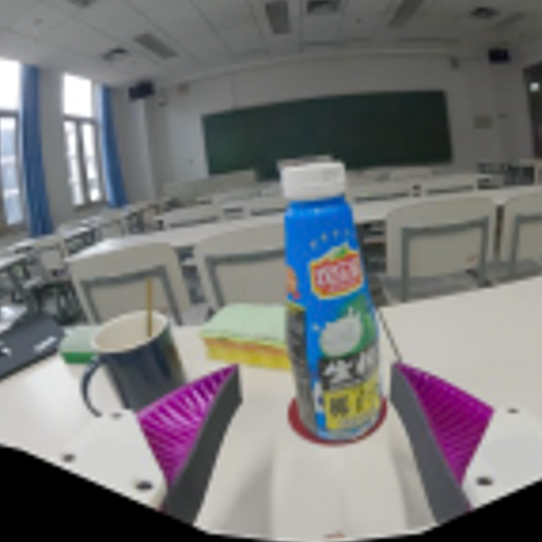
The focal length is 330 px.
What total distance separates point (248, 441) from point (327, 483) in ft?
0.40

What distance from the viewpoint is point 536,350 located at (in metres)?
0.37

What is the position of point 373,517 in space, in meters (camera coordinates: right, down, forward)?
(0.085, 0.238, 0.236)

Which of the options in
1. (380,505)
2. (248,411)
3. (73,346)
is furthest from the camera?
(73,346)

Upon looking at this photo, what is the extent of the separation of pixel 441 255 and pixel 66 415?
169.2 cm

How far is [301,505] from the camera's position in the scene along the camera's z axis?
0.890ft

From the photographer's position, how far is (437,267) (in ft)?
5.20

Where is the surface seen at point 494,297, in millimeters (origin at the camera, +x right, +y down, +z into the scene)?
(442, 62, 554)

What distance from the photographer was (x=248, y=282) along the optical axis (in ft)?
5.14

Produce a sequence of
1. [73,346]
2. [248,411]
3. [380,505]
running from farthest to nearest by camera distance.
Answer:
[73,346], [248,411], [380,505]

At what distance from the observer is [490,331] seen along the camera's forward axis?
1.508 feet

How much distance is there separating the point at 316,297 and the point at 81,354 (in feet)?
1.89

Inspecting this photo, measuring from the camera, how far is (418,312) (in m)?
0.58

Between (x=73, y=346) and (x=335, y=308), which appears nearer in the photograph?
(x=335, y=308)

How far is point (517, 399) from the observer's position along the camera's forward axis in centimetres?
30.5

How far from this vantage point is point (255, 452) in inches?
14.13

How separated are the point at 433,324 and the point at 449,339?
5.7cm

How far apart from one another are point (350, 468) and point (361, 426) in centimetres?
5.1

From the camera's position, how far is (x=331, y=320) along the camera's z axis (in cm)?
28.0

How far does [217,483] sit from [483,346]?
0.42m

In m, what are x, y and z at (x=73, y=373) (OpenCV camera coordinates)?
(-0.425, 0.222, 0.585)

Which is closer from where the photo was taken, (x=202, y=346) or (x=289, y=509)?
(x=289, y=509)

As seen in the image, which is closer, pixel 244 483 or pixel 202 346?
pixel 244 483
